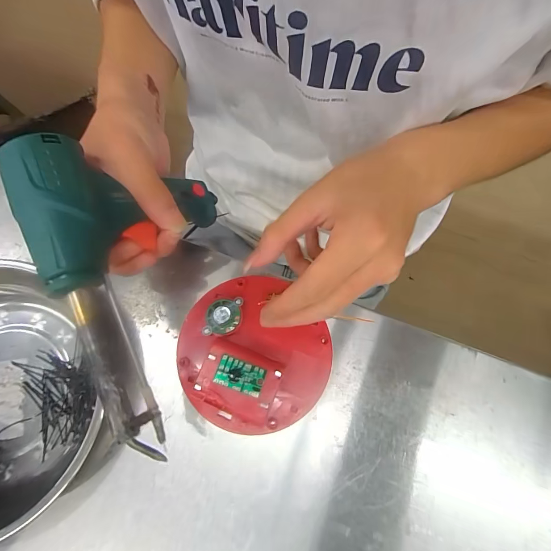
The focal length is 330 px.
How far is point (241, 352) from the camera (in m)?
0.25
